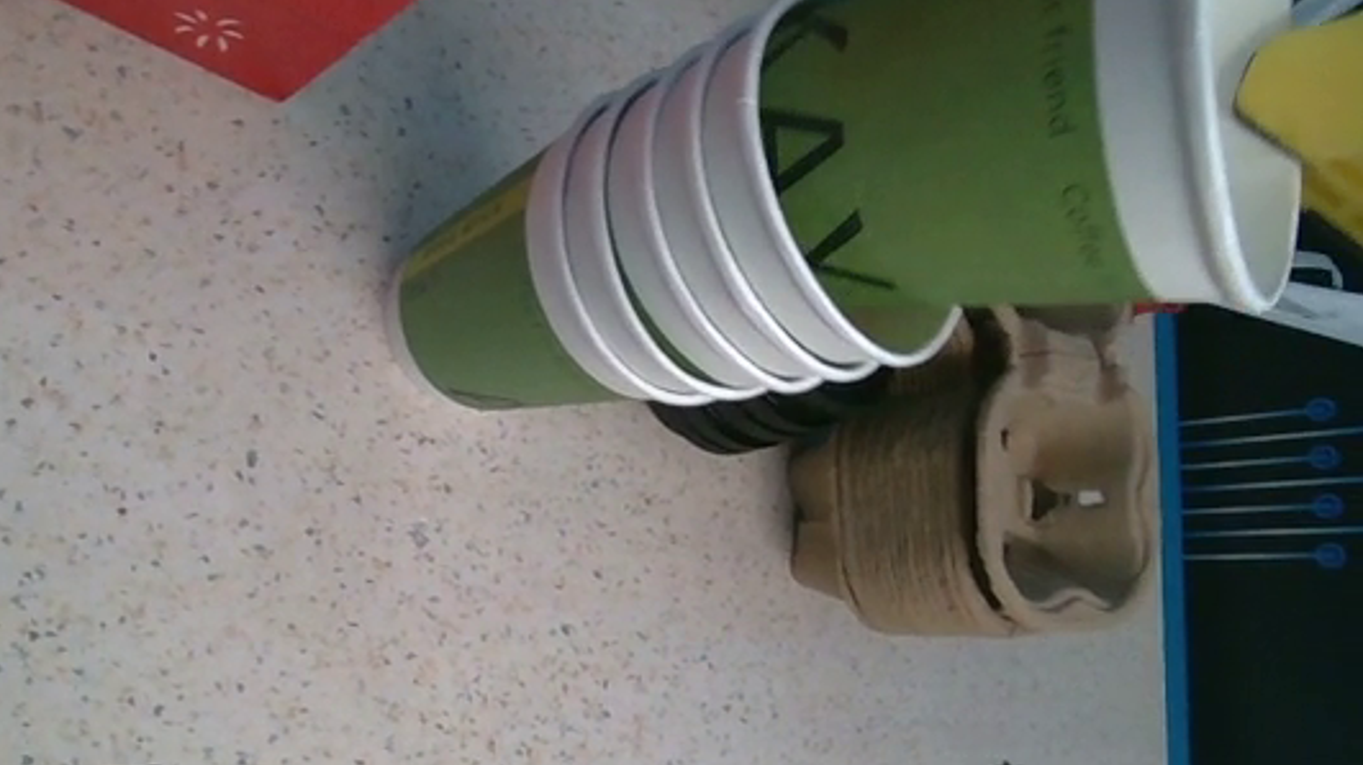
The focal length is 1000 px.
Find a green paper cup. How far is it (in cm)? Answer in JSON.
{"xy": [992, 124], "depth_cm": 17.7}
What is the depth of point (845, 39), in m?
0.199
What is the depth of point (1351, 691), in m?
0.701
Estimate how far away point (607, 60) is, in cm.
42.3
